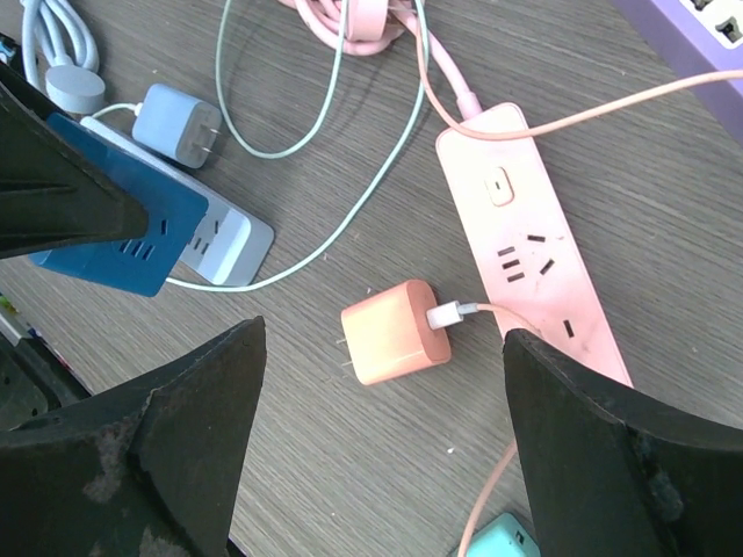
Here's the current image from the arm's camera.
Suppose the orange plug adapter is dragged straight away from the pink power strip. Which way does it move in the camera's view, right or left? left
If someone viewed this photo upside down, would the orange plug adapter look lower than the pink power strip to them? no
Would pulling the pink power strip to the right bring it closer to the centre of the photo? no
If a horizontal line swept down the image from its top edge, which would it touch first, the pink power strip or the orange plug adapter? the pink power strip
